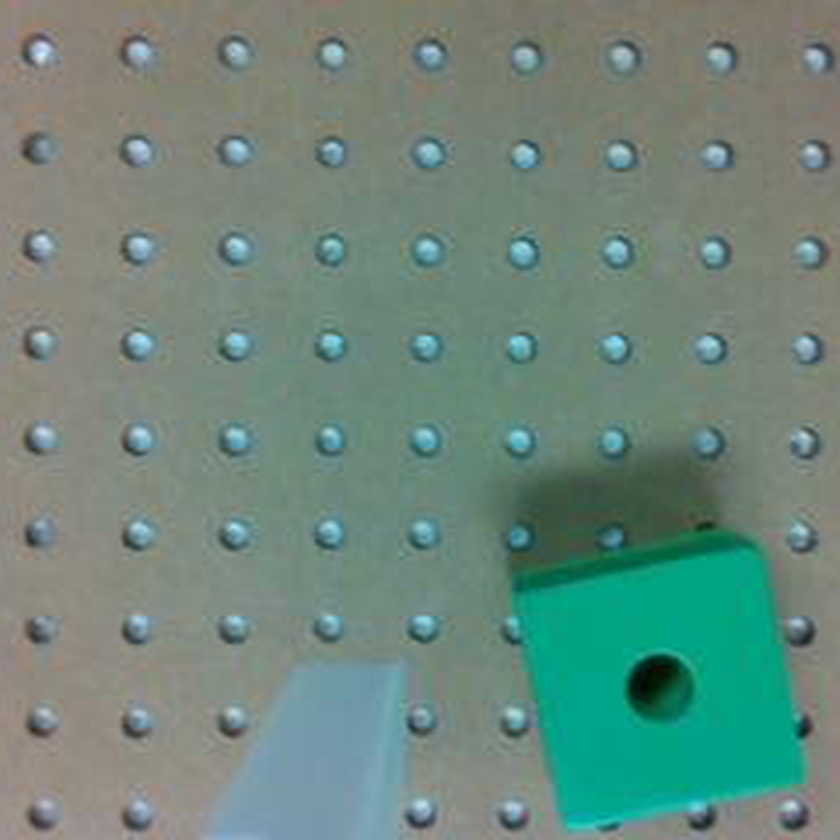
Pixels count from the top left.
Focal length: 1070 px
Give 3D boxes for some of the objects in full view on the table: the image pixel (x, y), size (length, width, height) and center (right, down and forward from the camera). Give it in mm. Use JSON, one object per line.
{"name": "green block with hole", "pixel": [656, 673], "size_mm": [61, 59, 33], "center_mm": [58, 63, 272]}

